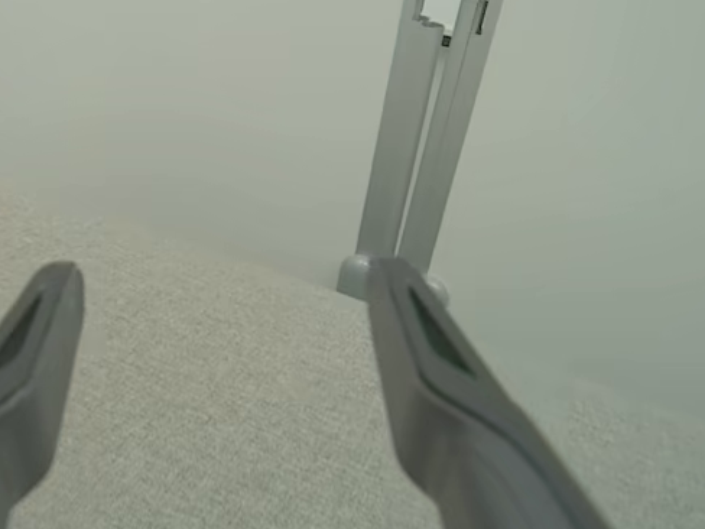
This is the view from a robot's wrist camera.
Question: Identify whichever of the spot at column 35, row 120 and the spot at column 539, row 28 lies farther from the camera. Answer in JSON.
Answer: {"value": "spot at column 35, row 120"}

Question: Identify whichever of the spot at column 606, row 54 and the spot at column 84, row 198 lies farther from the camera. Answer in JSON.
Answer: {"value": "spot at column 84, row 198"}

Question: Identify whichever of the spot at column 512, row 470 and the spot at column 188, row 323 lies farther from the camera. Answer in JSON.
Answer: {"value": "spot at column 188, row 323"}

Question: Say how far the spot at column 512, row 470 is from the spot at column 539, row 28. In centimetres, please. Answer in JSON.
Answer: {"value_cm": 56.8}

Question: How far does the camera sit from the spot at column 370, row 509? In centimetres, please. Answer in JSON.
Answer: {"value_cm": 26.7}

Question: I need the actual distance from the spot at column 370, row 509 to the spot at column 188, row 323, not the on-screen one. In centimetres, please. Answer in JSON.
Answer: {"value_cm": 13.2}

